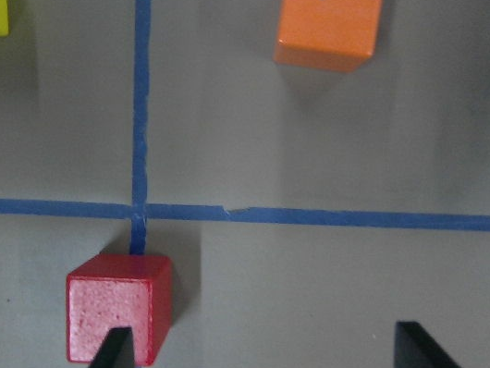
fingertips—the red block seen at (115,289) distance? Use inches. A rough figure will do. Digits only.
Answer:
4
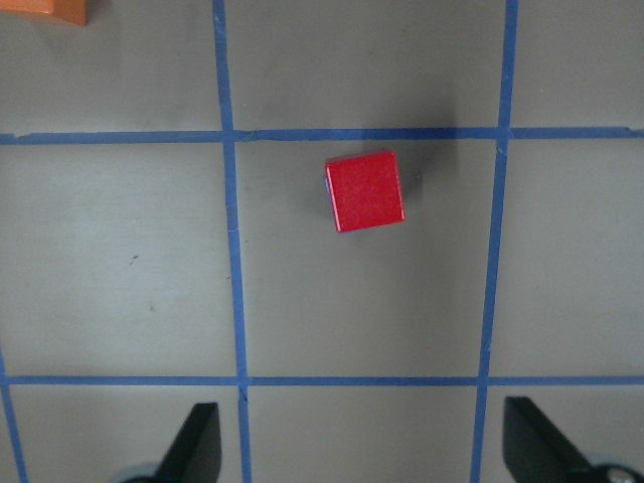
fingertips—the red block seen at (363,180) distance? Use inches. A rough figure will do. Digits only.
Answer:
9
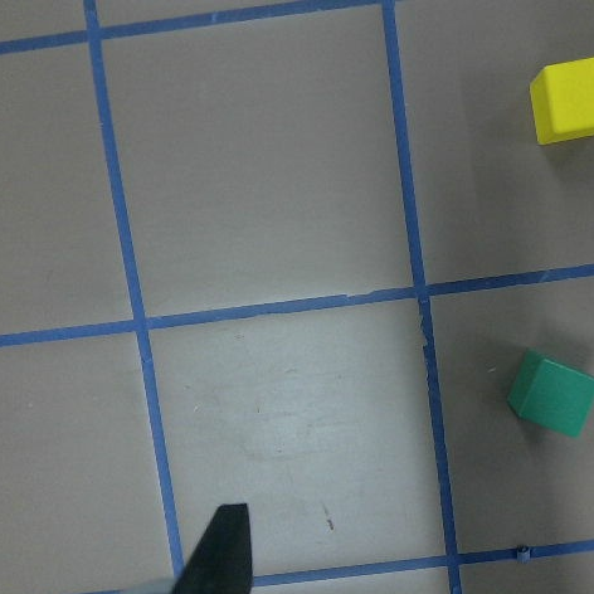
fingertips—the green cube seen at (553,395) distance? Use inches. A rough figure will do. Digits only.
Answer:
13
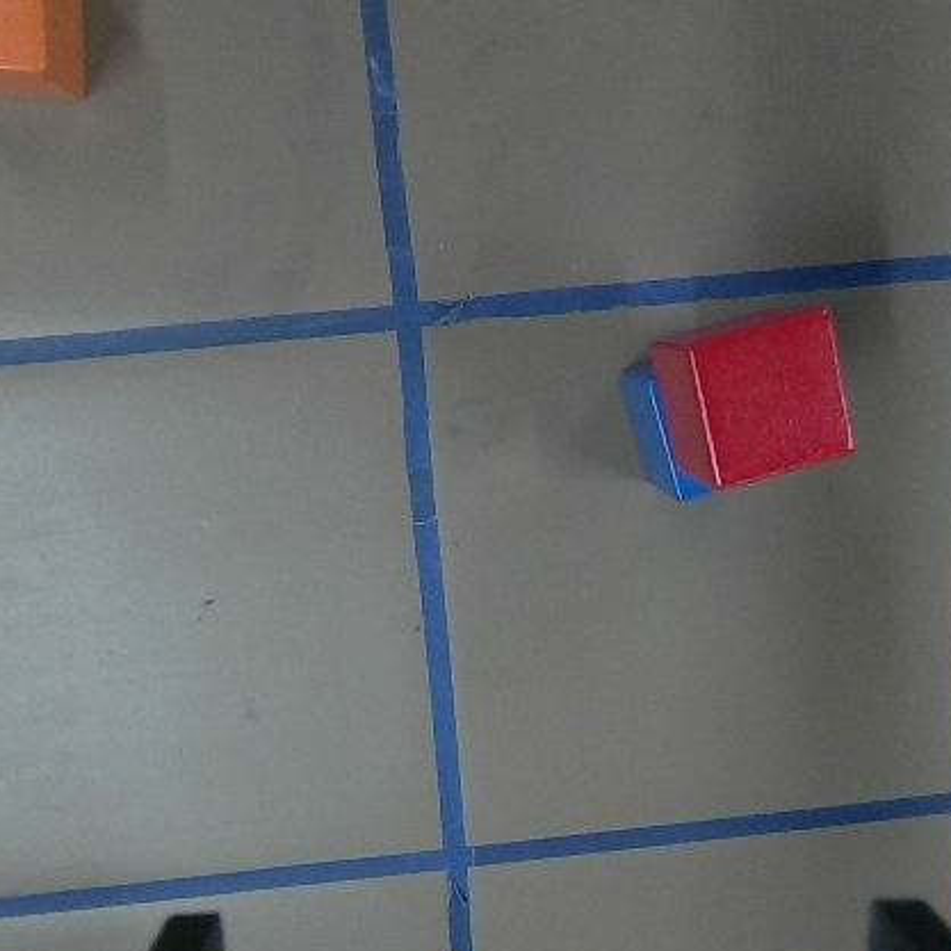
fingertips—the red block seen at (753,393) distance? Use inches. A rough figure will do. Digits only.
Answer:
9
